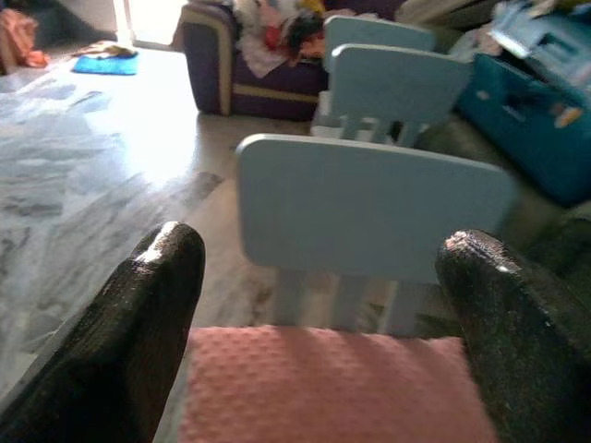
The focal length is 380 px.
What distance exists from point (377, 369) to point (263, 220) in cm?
26.6

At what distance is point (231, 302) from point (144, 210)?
1.671 ft

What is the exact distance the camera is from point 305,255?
53.0 centimetres

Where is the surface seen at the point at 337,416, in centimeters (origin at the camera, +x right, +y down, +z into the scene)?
(4.9, 25.1, 46.6)

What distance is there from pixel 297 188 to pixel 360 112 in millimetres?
633

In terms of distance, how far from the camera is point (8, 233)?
1.135m

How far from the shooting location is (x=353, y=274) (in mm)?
548

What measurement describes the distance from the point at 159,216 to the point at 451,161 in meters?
1.066

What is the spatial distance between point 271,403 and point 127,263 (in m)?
0.459

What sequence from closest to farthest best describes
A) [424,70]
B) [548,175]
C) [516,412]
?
[516,412], [548,175], [424,70]

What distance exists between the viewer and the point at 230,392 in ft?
1.596

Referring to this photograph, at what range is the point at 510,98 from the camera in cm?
97.2

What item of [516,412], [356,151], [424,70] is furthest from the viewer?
[424,70]

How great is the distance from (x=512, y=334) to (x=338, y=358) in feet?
1.617

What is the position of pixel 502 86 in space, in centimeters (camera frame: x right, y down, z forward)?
(55.5, -35.8, 100.3)

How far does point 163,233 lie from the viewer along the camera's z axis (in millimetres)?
89

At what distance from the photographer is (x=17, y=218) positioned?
46.95 inches

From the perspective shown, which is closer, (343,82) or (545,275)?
(545,275)

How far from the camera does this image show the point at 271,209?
0.494m

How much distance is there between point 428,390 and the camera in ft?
1.677

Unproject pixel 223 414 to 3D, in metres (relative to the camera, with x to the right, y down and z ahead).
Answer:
(-0.096, 0.250, 0.467)

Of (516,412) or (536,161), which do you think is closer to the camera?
(516,412)
